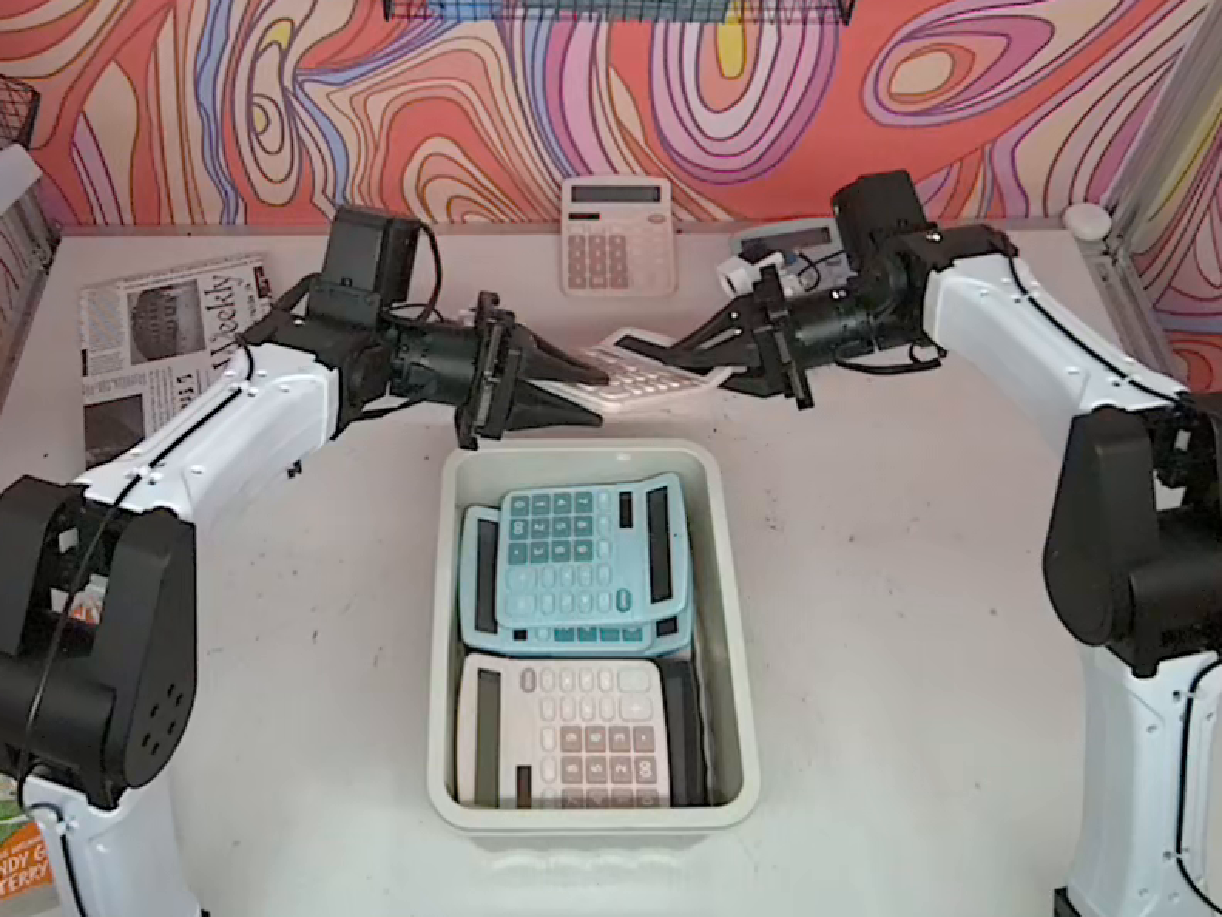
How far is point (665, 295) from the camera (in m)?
1.170
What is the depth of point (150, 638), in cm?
49.0
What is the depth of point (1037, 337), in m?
0.657
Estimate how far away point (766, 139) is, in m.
1.189
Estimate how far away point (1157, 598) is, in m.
0.574
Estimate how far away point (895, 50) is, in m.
1.106
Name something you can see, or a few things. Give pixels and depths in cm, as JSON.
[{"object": "pink calculator behind box", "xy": [531, 729], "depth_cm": 79.8}, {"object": "black calculator", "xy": [684, 700], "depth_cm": 81.3}, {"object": "pink calculator", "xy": [628, 221], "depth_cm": 120.4}, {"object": "white plastic storage box", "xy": [591, 683], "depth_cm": 82.0}]
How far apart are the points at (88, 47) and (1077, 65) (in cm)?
96.8
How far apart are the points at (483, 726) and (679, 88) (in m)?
0.658
